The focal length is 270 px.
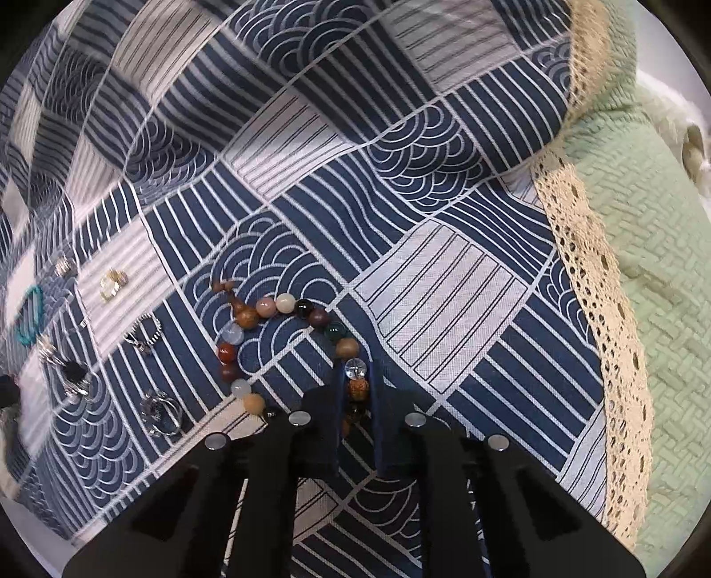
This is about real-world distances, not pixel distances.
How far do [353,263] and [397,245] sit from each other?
2.8 centimetres

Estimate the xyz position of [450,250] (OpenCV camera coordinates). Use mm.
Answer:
(53, -24, 142)

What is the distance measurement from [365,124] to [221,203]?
0.11 metres

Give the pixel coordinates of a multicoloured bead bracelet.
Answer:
(266, 307)

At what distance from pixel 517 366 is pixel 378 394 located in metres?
0.07

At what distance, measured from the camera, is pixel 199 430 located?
107 millimetres

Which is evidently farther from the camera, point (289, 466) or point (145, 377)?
point (145, 377)

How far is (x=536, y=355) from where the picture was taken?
0.366 feet

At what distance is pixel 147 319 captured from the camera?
0.13 metres

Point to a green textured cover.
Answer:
(657,249)

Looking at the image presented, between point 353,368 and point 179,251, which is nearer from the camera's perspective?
point 353,368

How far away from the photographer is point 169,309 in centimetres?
13.0

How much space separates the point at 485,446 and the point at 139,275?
0.20m

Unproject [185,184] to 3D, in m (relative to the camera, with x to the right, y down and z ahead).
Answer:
(-0.125, -0.083, 0.164)

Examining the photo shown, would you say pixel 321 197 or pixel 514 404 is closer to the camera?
pixel 514 404

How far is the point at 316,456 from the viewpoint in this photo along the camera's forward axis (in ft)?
0.21

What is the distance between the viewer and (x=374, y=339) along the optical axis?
12.4 centimetres

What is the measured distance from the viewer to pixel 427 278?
13.6cm

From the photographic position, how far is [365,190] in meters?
0.16
